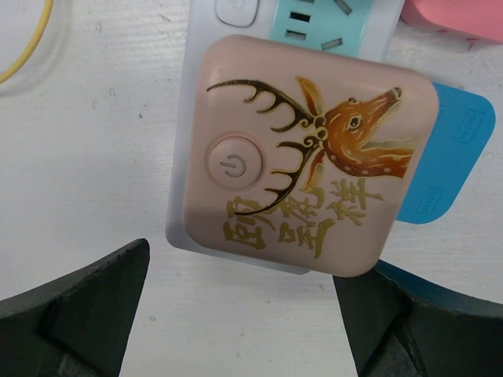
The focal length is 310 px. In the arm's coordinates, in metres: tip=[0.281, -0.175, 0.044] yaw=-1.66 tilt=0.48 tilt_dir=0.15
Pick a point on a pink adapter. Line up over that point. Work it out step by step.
Pink adapter: pixel (472, 20)
Going straight down, the gripper lands at: (248, 212)
Offset right in the picture ≈ 0.088 m
Offset up in the picture ≈ 0.096 m
Picture right, in the arm's axes = (cos(yaw), sin(yaw)) = (cos(-1.66), sin(-1.66)) = (-0.089, -0.996)
Picture up, in the arm's axes = (-sin(yaw), cos(yaw)) = (0.996, -0.089)
Move = offset right · picture right + offset up · picture up = 0.088 · (-0.089, -0.996) + 0.096 · (0.996, -0.089) = (0.088, -0.096) m
New position = tip + move = (0.281, -0.175) + (0.088, -0.096) = (0.369, -0.271) m
Distance to move = √(0.088² + (-0.096)²) = 0.130 m
Lined up already (within 0.02 m)? 0.130 ≥ 0.02, so no
